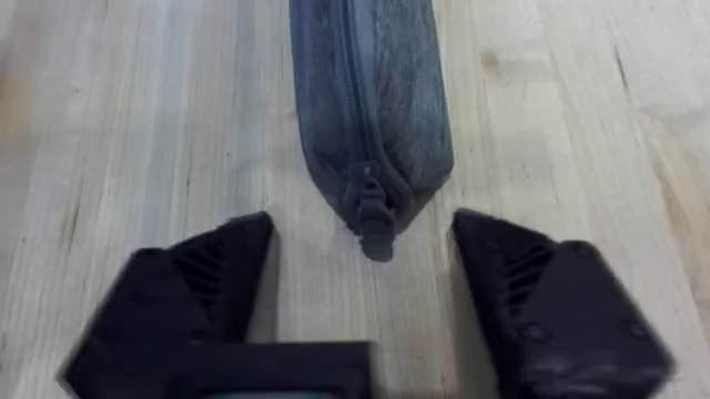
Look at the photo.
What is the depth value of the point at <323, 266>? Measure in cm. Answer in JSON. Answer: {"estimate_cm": 22.0}
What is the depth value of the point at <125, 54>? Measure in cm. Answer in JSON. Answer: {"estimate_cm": 26.3}
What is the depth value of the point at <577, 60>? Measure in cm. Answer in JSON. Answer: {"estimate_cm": 26.5}
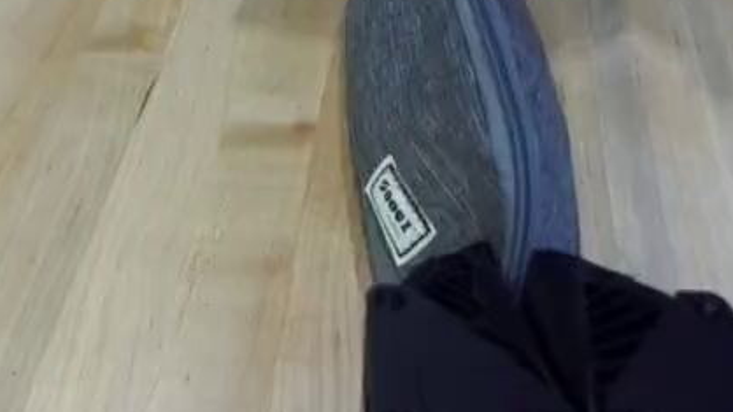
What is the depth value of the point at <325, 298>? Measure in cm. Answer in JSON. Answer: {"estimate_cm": 26.2}
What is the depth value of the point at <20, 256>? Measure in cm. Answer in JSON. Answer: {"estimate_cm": 27.6}
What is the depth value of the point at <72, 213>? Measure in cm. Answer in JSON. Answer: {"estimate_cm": 28.8}
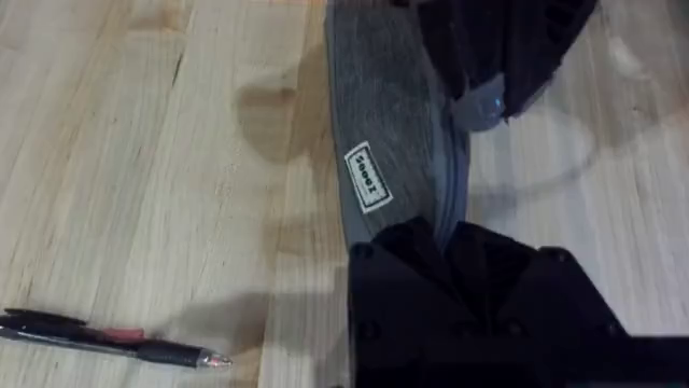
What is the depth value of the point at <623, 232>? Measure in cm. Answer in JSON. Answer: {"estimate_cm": 26.6}
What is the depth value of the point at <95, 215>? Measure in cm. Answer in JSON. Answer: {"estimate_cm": 25.6}
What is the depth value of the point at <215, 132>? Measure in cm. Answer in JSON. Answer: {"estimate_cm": 27.9}
